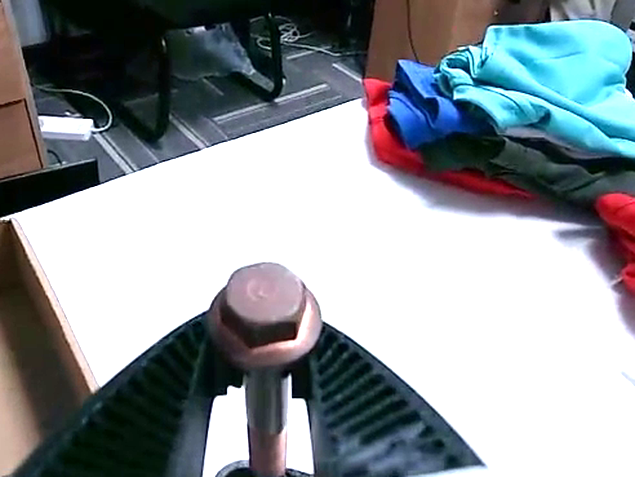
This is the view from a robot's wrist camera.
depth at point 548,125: 0.431 m
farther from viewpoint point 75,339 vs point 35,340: point 35,340
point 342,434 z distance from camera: 0.093 m
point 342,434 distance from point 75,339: 0.222 m
